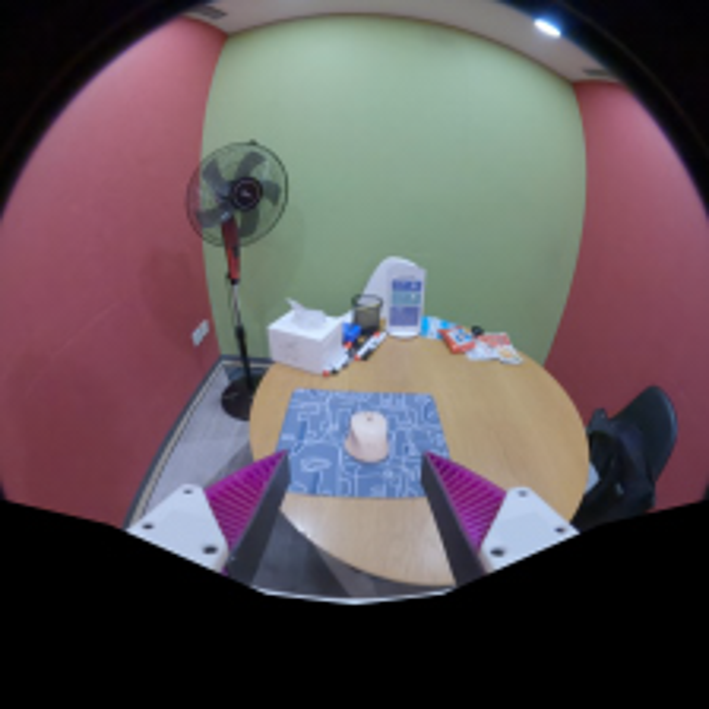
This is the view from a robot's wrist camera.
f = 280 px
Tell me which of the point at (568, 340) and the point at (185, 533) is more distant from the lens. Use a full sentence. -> Seen from the camera, of the point at (568, 340) and the point at (185, 533) the further one is the point at (568, 340).
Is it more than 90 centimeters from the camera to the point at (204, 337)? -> Yes.
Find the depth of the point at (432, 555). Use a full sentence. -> By my estimate, the point at (432, 555) is 29.3 centimeters from the camera.
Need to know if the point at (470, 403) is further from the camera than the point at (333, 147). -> No.
